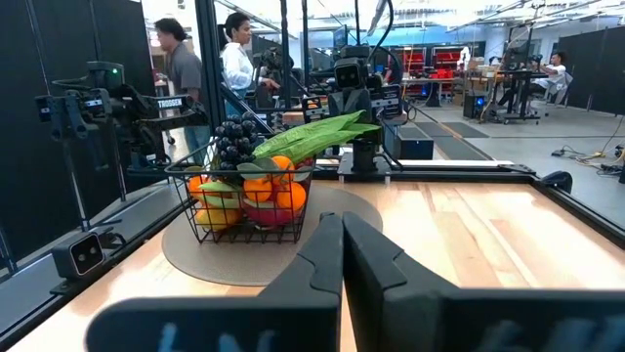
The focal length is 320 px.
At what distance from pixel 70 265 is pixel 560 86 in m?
6.86

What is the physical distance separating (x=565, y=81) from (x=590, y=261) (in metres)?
6.42

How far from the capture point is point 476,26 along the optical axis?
542.2 centimetres

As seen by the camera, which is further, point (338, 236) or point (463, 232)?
point (463, 232)

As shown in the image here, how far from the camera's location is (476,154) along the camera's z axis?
3.70m

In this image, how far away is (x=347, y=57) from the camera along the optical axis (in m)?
0.62

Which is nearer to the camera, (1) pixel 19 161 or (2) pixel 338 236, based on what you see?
(2) pixel 338 236

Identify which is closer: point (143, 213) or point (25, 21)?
point (25, 21)

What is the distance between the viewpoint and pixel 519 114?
5.40 metres

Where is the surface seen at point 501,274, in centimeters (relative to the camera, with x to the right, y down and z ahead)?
(24.0, 12.6, 39.8)

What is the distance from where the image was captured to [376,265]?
71mm

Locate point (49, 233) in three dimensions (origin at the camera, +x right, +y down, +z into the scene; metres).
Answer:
(-1.793, 0.398, 2.145)

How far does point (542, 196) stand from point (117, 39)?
10.562ft

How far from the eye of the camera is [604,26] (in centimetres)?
487.2

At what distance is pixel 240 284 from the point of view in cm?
40.0

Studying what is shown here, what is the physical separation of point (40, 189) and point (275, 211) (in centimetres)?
235.2

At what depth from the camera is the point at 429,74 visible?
578.0 centimetres
